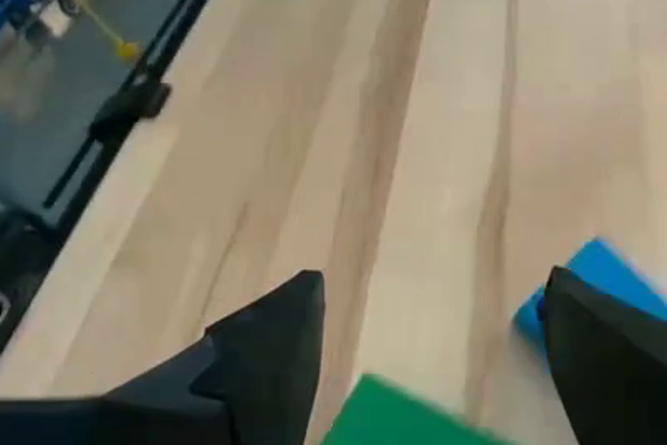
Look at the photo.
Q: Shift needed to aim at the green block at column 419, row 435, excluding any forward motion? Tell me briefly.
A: Go 0.003 meters to the left and 0.050 meters down.
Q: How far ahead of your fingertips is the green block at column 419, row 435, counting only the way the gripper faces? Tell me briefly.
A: Roughly 0.012 meters ahead of the tips.
